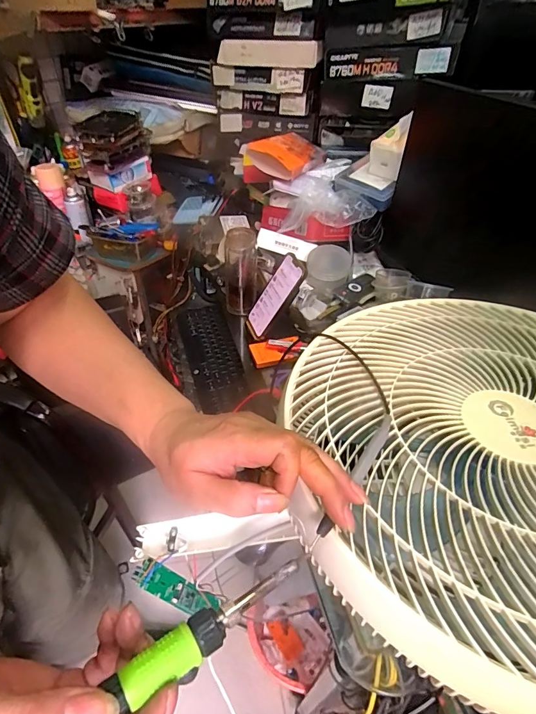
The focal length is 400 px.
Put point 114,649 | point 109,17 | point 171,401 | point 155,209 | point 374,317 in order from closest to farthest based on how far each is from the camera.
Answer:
point 114,649 < point 171,401 < point 374,317 < point 109,17 < point 155,209

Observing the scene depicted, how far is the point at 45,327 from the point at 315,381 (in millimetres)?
263

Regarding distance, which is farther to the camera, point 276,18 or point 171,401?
point 276,18

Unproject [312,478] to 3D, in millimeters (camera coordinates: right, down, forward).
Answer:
(29, 82, 274)

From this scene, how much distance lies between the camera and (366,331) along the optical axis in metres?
0.463

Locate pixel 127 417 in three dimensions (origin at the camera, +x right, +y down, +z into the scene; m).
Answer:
(-0.122, 0.052, 0.335)

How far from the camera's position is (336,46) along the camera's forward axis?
0.892m

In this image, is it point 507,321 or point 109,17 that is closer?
point 507,321

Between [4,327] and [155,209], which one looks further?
[155,209]

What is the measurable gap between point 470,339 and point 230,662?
113.2cm

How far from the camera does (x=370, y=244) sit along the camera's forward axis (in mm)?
854

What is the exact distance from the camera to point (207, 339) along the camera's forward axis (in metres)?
0.978

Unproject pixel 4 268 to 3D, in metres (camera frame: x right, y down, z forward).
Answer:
(-0.197, -0.066, 0.283)

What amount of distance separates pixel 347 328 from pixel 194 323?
633mm

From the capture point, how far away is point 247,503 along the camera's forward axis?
0.262 meters

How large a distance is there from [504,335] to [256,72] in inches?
35.06

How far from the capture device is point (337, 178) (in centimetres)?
85.6

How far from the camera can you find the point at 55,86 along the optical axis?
119.5 centimetres

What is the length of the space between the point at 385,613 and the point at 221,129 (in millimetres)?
1208

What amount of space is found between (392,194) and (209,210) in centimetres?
51.2

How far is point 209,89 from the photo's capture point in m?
1.083

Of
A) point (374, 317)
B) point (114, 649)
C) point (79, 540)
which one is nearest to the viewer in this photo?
point (114, 649)

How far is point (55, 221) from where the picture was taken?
317mm
